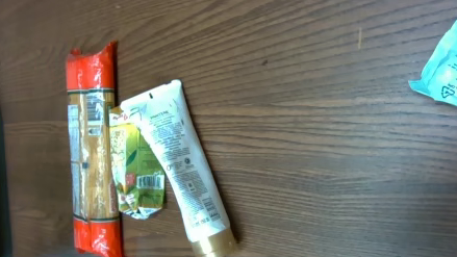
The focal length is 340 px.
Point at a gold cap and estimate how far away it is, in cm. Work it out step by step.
Location: (214, 247)
Edge pixels: (194, 255), (234, 239)
Apparent size = √((234 − 194)² + (255 − 239)²) = 43 px
Physical size ≈ 4.5 cm
Distance from the camera = focal length × physical size ÷ apparent size = 340 × 4.5 ÷ 43 = 35.6 cm
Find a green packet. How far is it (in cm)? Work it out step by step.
Location: (137, 173)
Edge pixels: (129, 123), (146, 217)
Apparent size = √((146 − 129)² + (217 − 123)²) = 96 px
Physical size ≈ 11.8 cm
Distance from the camera = focal length × physical size ÷ apparent size = 340 × 11.8 ÷ 96 = 41.8 cm
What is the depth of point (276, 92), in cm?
34.7
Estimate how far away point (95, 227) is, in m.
0.47
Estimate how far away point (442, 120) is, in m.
0.27
